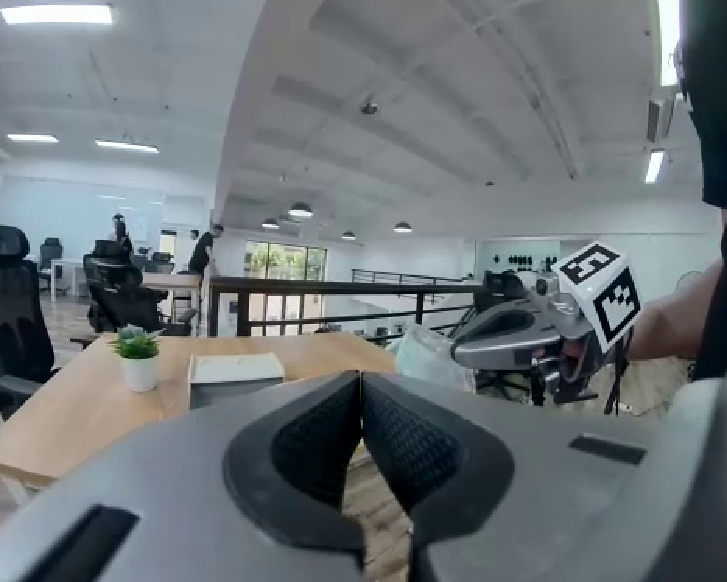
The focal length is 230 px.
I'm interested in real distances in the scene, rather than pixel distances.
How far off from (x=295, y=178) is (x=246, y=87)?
486.8 cm

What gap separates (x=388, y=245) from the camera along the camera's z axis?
7.463 meters

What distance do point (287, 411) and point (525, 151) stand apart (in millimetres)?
5652

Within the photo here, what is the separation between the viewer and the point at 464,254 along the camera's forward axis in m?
6.515

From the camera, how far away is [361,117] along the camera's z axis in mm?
3438

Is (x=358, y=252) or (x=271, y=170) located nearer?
(x=271, y=170)

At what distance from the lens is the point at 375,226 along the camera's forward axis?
743.3cm

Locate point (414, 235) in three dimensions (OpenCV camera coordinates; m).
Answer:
(1.592, -1.686, 7.006)

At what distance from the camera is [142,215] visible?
3.676 meters

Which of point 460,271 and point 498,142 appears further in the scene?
point 460,271

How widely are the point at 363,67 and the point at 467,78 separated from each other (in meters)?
1.398

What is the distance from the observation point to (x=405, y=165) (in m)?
5.078

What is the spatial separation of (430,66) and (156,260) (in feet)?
16.906

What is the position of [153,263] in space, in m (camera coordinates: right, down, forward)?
(-3.622, -0.361, 3.239)

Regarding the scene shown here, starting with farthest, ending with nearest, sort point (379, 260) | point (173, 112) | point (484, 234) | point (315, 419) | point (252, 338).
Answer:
point (379, 260) → point (484, 234) → point (173, 112) → point (252, 338) → point (315, 419)

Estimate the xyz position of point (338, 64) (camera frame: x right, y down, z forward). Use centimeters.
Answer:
(-32.1, -290.0, 220.5)

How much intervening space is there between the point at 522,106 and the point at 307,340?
4.163 metres

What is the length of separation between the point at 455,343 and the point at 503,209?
6699 mm

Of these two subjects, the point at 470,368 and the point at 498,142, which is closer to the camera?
the point at 470,368

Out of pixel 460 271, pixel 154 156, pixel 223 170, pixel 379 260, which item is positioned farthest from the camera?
pixel 379 260

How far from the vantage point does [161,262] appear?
326.8 centimetres

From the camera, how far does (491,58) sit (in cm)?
174.4

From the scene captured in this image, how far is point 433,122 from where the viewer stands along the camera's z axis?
3337 mm
